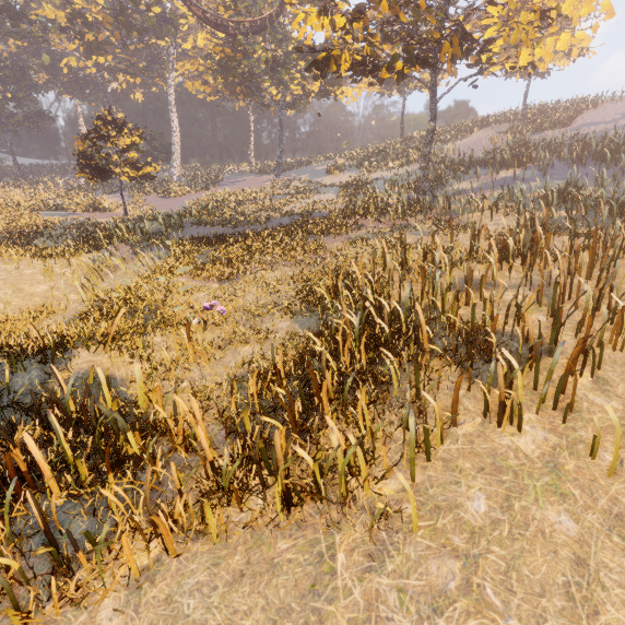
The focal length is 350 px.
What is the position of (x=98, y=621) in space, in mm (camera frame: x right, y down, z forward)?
(-2273, 3293, 3694)

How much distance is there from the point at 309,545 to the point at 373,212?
56.1ft

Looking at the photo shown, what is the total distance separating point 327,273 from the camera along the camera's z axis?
38.9ft

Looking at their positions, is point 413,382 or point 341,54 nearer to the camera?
point 413,382

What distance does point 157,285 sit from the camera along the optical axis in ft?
42.9

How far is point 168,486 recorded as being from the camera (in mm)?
5234

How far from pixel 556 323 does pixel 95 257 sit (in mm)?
18839

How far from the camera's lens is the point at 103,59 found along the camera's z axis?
46.2 m

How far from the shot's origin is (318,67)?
1598cm

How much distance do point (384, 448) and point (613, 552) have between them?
255cm

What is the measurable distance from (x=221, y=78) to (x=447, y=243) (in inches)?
1457

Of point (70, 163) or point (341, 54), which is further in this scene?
point (70, 163)

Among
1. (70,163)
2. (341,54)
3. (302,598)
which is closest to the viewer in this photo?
(302,598)

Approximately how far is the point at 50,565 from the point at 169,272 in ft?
37.4

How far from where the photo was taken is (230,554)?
4.19 m

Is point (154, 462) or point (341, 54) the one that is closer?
point (154, 462)

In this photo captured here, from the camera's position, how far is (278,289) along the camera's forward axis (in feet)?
39.5

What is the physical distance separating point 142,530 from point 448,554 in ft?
12.6

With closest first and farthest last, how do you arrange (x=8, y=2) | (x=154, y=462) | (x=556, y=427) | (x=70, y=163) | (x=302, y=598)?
(x=302, y=598), (x=556, y=427), (x=154, y=462), (x=8, y=2), (x=70, y=163)

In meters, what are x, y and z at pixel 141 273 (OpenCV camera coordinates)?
(-7.06, -1.58, 14.64)

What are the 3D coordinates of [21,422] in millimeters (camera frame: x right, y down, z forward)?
(-5475, 2077, 6644)

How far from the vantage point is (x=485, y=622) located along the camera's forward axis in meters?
3.21

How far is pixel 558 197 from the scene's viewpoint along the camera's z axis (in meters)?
15.6
